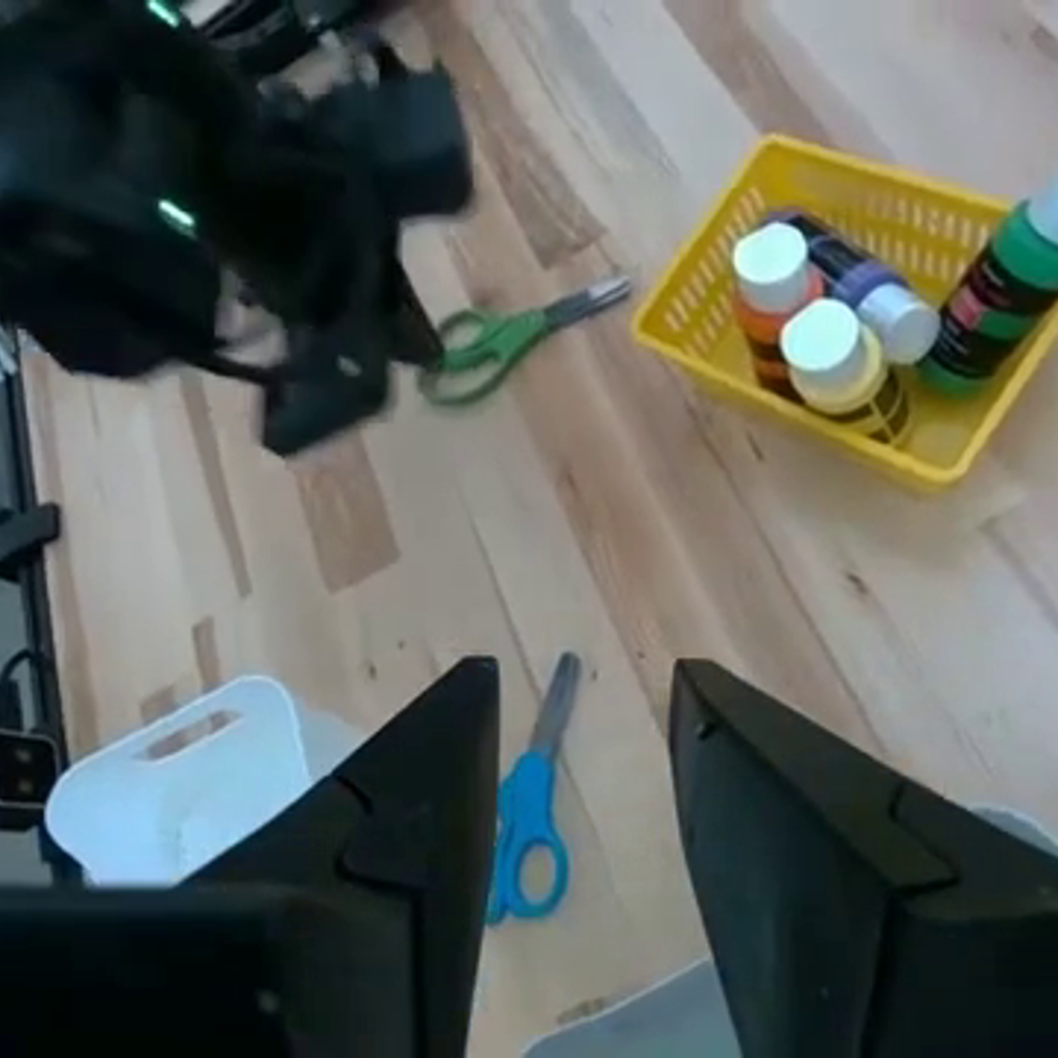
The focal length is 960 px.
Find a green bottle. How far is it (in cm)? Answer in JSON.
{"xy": [1035, 260], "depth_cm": 33.7}
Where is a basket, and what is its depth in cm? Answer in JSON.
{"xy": [912, 218], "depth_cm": 39.8}
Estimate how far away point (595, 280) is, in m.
0.508
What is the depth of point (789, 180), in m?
0.429
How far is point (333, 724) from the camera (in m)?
0.429
